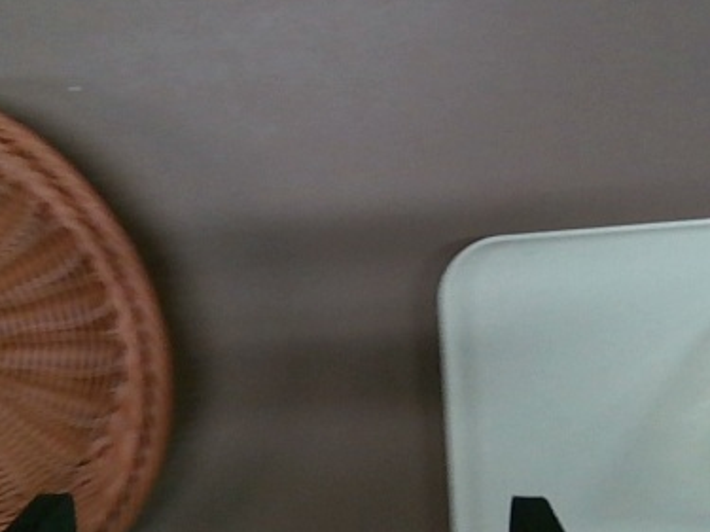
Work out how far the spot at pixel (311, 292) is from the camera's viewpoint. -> It's 16.0 inches away.
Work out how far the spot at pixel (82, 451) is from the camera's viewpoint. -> It's 16.1 inches away.
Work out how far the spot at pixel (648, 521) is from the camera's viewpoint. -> It's 17.3 inches away.
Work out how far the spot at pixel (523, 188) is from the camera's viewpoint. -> It's 15.6 inches away.
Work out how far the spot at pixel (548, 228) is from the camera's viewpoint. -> It's 15.8 inches away.
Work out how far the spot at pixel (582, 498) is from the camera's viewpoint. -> It's 17.1 inches away.
